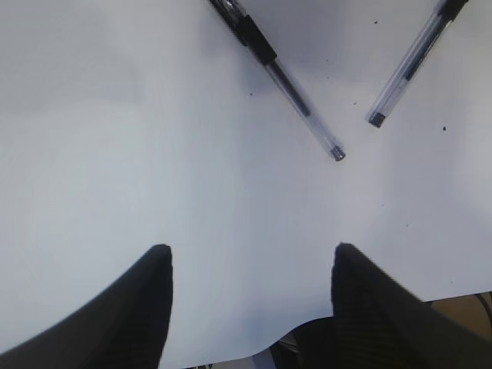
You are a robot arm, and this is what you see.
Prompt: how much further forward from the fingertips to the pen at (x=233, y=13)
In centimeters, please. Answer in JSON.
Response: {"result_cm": 14.5}

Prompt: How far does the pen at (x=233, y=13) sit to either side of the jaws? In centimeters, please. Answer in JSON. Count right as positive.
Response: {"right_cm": -1.1}

